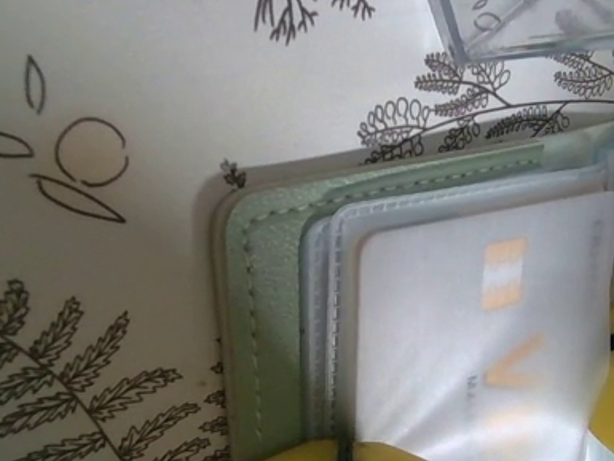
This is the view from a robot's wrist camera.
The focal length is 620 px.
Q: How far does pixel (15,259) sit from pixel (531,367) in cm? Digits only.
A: 8.4
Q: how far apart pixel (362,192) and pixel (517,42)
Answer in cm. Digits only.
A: 3.8
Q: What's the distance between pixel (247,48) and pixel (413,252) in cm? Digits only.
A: 3.6
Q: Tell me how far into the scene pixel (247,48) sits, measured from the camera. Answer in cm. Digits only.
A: 7.2
